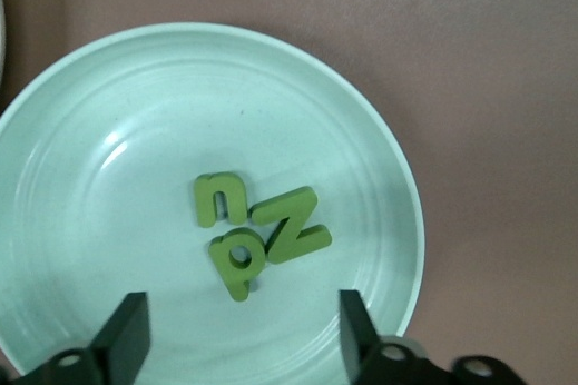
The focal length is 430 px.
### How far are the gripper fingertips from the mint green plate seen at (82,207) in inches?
3.7 in

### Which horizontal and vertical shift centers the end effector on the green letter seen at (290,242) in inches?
right: 0.8 in, up: 0.5 in

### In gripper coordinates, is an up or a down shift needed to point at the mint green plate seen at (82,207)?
up

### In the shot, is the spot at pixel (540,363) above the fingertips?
no

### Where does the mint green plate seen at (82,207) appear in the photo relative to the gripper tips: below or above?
above

